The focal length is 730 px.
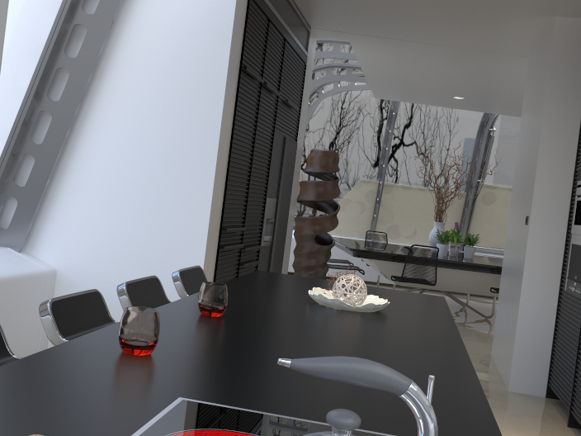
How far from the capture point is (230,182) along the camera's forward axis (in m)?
4.89

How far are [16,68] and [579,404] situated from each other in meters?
4.04

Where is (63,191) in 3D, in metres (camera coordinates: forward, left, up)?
(4.71, 1.47, 0.17)

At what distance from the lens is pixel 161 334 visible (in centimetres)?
200

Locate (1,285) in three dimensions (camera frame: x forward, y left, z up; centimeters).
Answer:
(410, 163, -38)

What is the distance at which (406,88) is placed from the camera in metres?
9.71

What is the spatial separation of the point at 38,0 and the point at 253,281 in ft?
7.21

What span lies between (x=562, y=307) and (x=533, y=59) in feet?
7.99

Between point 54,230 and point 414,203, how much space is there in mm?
8687

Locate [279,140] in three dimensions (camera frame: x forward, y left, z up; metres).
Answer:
(6.17, 0.09, 0.65)

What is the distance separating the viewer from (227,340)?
2.03 m

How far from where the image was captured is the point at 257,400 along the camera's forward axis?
148 cm

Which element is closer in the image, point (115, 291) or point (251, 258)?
point (115, 291)

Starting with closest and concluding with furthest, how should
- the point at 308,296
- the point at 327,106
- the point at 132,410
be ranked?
the point at 132,410, the point at 308,296, the point at 327,106

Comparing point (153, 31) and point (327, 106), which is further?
point (327, 106)

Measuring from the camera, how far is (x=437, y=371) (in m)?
1.98

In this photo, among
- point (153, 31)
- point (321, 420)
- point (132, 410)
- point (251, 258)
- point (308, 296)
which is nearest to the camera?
point (132, 410)

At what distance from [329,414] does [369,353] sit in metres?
1.24

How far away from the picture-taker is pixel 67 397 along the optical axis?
1338 mm

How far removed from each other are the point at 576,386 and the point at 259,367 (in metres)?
3.69

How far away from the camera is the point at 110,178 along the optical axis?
4.65 metres

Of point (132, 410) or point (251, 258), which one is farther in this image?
point (251, 258)

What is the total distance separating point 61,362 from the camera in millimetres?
1579
